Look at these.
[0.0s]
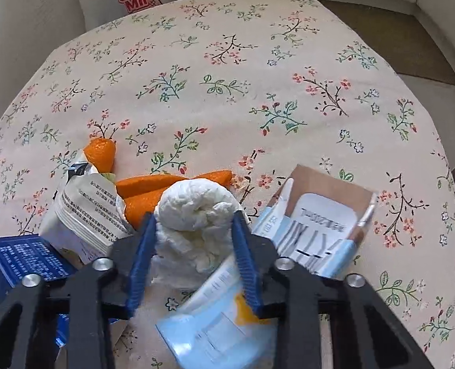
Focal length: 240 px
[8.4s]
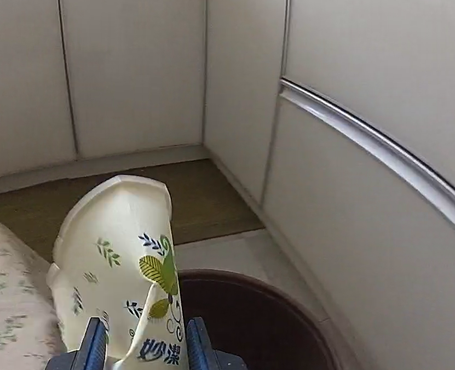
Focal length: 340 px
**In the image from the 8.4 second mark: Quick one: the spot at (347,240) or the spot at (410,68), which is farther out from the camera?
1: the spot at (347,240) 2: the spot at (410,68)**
1: the spot at (347,240)

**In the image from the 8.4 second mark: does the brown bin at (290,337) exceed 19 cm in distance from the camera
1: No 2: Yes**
2: Yes

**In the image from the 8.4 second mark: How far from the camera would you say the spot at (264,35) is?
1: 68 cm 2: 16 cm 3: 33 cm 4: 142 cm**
1: 68 cm

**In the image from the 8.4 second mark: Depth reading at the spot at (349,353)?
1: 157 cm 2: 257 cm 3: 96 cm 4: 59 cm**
4: 59 cm

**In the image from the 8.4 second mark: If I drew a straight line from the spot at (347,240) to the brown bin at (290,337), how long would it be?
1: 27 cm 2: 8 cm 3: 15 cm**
1: 27 cm

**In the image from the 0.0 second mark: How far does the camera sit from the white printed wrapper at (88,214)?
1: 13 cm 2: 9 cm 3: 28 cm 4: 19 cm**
1: 13 cm

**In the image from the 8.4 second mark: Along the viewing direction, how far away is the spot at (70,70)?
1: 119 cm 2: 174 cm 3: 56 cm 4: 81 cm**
4: 81 cm

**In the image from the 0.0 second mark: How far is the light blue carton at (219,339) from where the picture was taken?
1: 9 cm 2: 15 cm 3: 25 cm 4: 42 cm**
1: 9 cm

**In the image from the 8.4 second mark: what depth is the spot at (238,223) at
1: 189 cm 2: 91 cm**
2: 91 cm

